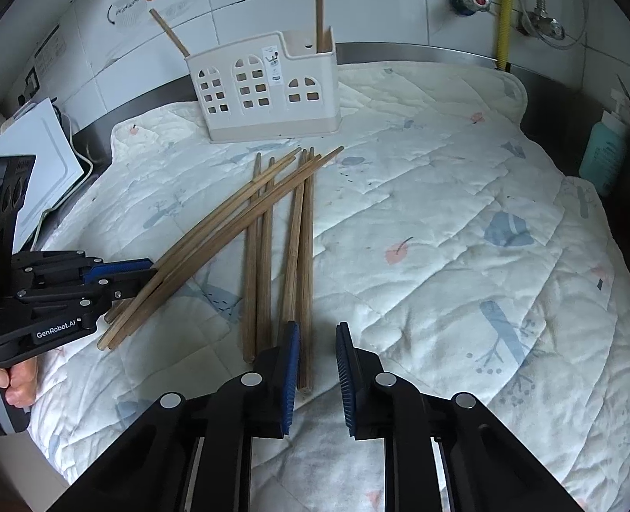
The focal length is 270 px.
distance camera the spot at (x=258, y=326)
Approximately 13.6 centimetres
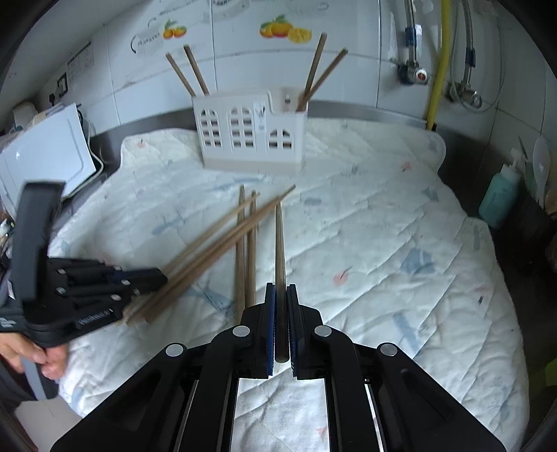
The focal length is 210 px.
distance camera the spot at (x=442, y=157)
Approximately 33.4 centimetres
